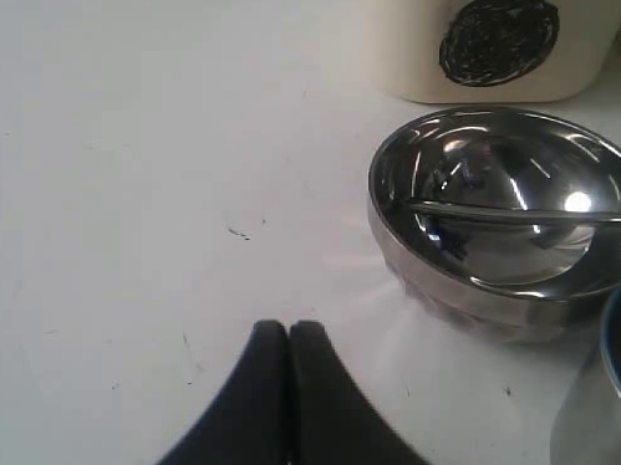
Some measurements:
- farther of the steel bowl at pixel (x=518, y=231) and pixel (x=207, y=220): Pixel (x=207, y=220)
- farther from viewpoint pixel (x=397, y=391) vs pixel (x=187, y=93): Pixel (x=187, y=93)
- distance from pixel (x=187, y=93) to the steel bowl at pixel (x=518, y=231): 24.5 cm
